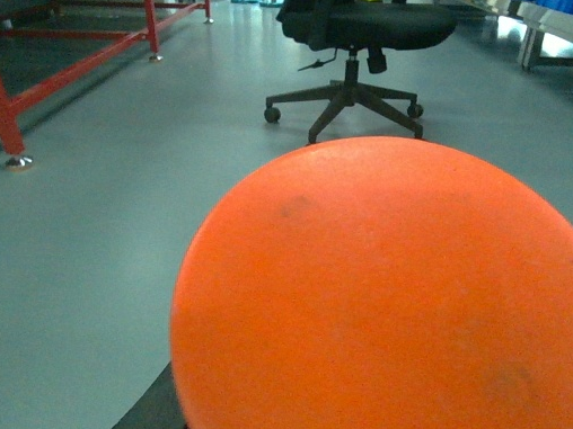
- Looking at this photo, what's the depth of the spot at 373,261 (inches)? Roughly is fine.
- About 3 in
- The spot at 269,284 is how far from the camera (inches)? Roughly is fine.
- About 3 in
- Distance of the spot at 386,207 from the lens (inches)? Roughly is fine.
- About 3 in
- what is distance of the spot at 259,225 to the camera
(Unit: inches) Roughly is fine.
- About 3 in
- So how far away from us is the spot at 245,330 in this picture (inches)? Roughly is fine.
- About 3 in
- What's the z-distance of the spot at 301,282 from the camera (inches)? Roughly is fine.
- About 3 in
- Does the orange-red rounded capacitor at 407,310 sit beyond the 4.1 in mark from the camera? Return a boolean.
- False
